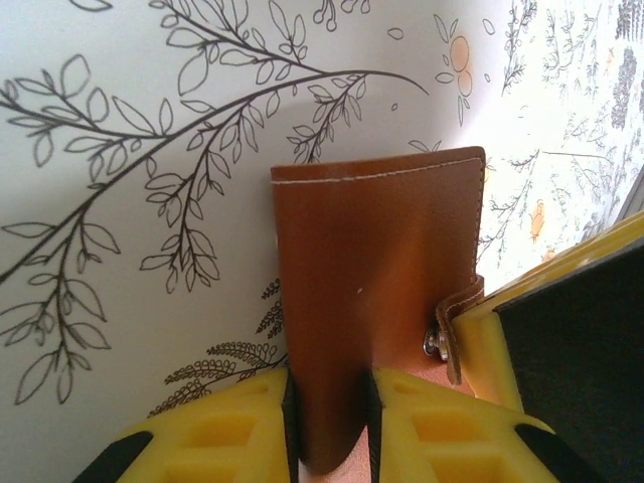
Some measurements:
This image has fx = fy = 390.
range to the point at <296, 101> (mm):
88
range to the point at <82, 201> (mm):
62
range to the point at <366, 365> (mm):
87
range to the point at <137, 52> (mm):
65
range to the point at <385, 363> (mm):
92
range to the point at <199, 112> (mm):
73
